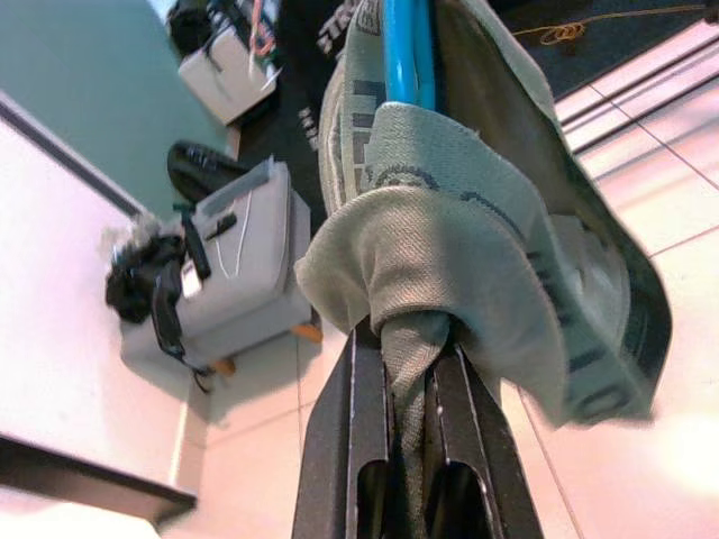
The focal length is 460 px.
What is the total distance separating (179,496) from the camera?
3.441 feet

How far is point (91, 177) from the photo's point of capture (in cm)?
126.0

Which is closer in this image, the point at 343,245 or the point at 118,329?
the point at 343,245

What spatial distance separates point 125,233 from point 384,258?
1.161m

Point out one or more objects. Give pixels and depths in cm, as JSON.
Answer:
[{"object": "blue bar", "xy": [407, 51], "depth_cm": 10.9}]

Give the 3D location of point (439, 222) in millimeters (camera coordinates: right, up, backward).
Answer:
(14, 8, -83)

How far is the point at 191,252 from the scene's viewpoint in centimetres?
109.9

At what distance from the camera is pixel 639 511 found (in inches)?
27.37

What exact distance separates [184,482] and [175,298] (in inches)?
17.38

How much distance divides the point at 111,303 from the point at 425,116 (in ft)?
3.696

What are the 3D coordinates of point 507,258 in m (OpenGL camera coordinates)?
(0.028, 0.002, -0.091)

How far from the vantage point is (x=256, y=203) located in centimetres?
114.3

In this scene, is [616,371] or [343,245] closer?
[343,245]

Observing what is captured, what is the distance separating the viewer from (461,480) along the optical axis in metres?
0.066

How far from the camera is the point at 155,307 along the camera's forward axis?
1019mm

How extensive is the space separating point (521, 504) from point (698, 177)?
115.4 cm

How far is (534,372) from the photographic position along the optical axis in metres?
0.111
